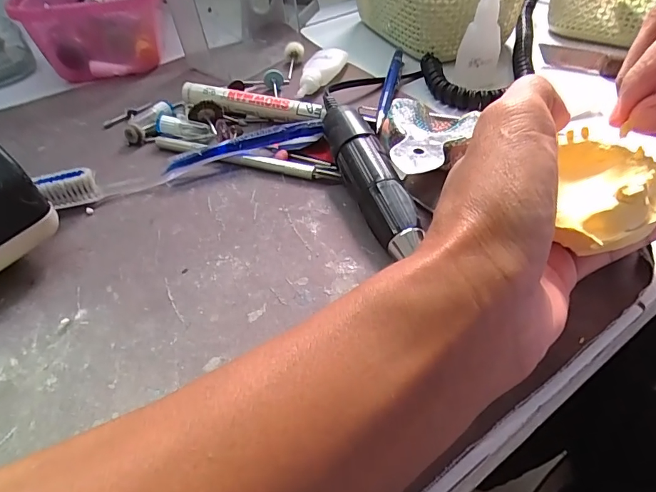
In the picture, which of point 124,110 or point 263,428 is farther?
point 124,110

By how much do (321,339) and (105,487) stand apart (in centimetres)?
5.8

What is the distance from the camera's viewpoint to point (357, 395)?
108mm

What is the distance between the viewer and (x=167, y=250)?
0.742 feet

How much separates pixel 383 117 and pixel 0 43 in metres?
0.365

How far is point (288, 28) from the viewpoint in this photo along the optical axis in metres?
0.404

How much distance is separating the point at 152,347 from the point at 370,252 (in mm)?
112

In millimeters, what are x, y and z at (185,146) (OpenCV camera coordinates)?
(-96, -67, 287)

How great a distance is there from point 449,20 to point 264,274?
0.871 feet

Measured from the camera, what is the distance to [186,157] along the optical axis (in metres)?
0.263

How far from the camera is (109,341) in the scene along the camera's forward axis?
0.621ft

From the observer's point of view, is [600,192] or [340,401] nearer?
[340,401]

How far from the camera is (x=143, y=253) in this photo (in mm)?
226

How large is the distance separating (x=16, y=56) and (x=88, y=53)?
10.1 centimetres

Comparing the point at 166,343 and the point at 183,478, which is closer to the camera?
the point at 183,478

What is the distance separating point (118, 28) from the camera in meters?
0.378

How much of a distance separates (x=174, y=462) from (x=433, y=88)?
0.312 metres

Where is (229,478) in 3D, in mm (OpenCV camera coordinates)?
(-22, 51, 94)

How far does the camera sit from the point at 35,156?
0.976ft

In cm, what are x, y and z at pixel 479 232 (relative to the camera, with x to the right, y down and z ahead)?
(4.6, -0.4, 12.8)

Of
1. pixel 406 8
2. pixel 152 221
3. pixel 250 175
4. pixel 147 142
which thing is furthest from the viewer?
pixel 406 8

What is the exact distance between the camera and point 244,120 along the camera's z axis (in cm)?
31.3

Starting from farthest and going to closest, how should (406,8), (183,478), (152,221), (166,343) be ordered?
(406,8) → (152,221) → (166,343) → (183,478)
